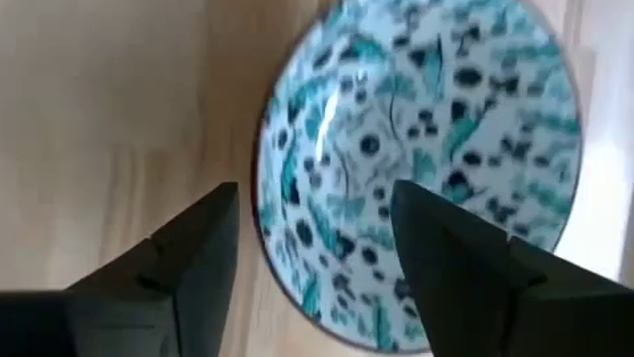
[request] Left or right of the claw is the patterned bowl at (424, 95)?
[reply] right
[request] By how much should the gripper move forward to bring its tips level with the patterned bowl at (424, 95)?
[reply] 2.8 inches
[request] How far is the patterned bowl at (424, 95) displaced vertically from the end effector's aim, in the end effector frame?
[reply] 0.2 inches up
